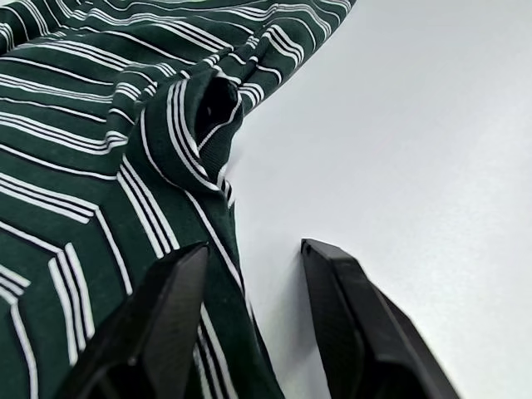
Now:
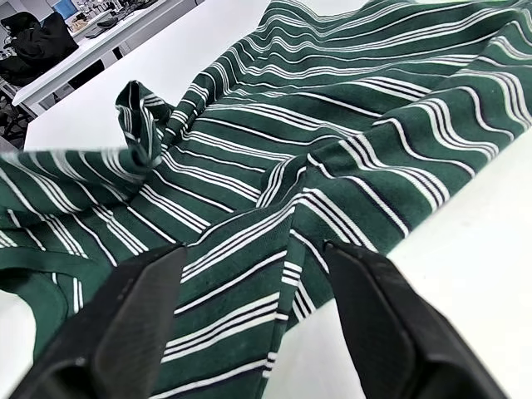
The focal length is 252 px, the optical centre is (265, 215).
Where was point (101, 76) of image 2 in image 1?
out of view
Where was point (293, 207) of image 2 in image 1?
moved
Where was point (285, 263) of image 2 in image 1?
moved
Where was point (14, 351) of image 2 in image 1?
out of view
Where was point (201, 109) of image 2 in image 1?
[4, 47]
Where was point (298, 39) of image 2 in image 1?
out of view
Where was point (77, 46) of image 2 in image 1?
out of view
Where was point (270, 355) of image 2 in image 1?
moved
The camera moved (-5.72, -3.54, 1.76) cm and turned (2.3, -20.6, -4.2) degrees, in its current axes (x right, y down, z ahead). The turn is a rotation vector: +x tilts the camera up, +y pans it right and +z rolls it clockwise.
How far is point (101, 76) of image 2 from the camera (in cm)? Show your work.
In image 1: out of view, so can't triangulate
Depth ≈ 54.9 cm
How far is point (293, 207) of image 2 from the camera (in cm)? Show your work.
In image 1: it moved, so can't triangulate
Depth ≈ 12.8 cm
